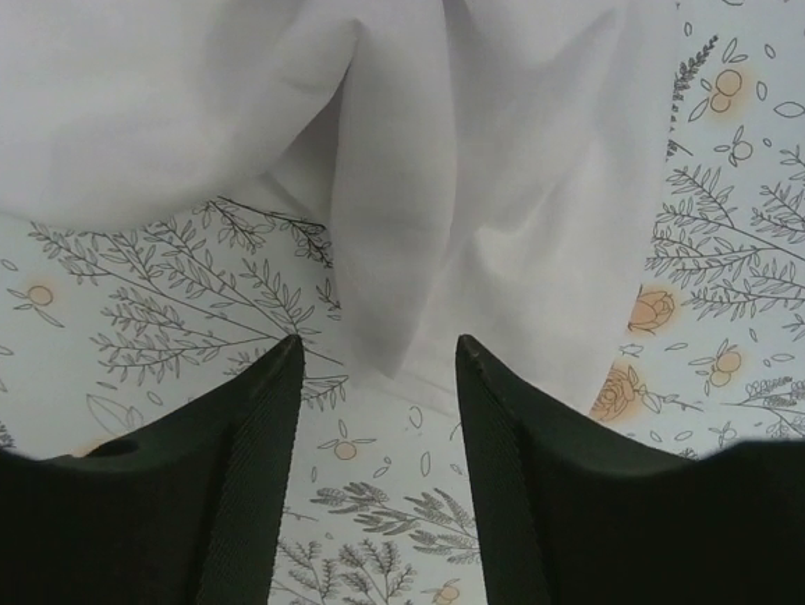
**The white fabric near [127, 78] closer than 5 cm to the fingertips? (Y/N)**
N

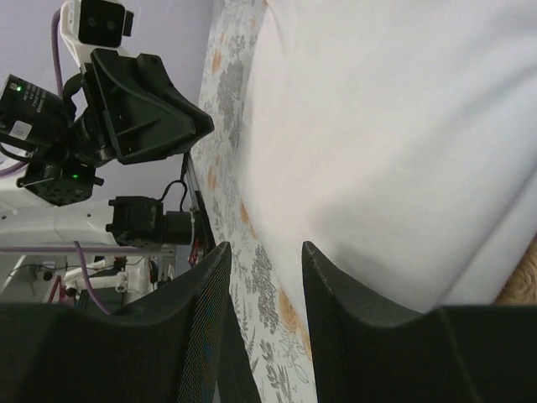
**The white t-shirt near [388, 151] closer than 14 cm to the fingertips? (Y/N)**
Y

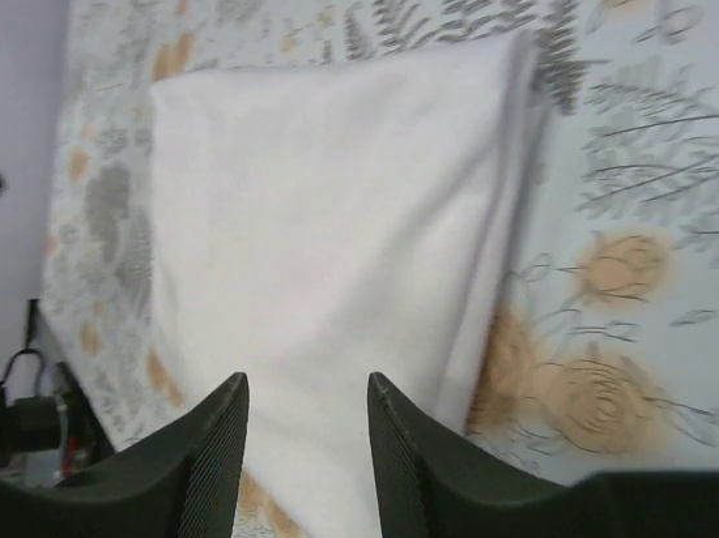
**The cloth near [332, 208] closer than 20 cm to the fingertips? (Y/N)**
Y

